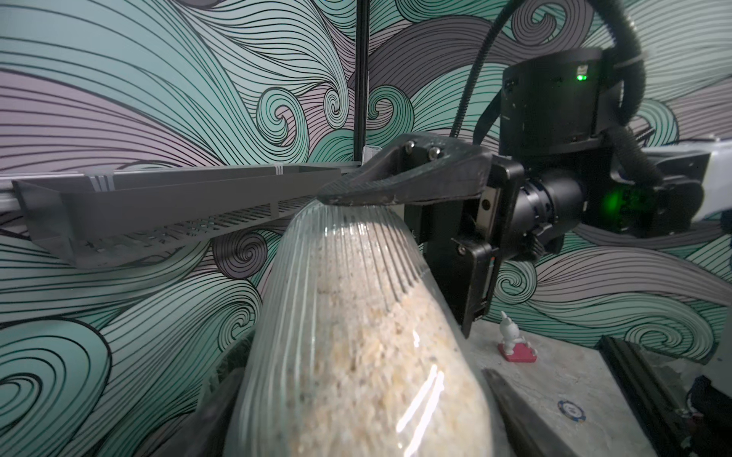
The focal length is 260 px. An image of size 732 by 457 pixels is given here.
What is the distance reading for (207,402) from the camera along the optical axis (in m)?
0.069

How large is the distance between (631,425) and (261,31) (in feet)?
3.143

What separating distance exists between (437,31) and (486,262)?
78.2cm

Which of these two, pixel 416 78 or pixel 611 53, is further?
pixel 416 78

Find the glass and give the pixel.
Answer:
(356, 336)

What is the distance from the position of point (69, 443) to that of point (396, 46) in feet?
3.257

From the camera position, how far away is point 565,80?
0.151 meters

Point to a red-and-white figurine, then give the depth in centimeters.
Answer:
(515, 348), 59.5 centimeters

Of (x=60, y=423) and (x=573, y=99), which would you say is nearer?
(x=573, y=99)

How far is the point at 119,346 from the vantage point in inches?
14.19

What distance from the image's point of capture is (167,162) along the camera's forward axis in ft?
1.239

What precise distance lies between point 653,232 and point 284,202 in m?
0.375

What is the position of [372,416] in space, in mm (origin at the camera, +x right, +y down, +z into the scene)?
(2, 36, 54)

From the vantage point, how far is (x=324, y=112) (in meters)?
0.688

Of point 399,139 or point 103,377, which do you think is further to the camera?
point 103,377

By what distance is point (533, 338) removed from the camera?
662mm

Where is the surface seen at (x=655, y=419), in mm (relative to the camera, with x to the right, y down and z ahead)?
(537, 317, 467)

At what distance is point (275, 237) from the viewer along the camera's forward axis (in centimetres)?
59.8

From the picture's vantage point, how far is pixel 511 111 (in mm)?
178
